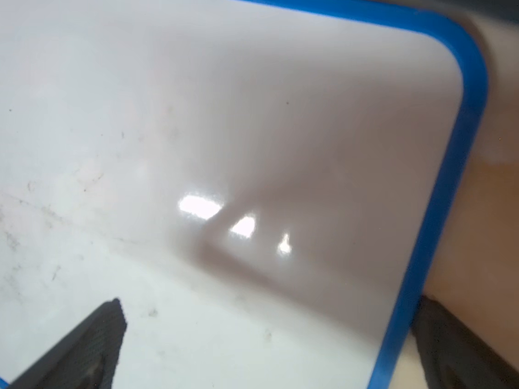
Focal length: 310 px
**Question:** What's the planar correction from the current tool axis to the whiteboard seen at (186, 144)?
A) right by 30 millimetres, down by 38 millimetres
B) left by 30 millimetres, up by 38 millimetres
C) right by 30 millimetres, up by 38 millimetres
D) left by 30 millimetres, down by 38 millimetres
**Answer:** B) left by 30 millimetres, up by 38 millimetres

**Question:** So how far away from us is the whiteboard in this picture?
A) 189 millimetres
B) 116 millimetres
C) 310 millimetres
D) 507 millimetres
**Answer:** B) 116 millimetres

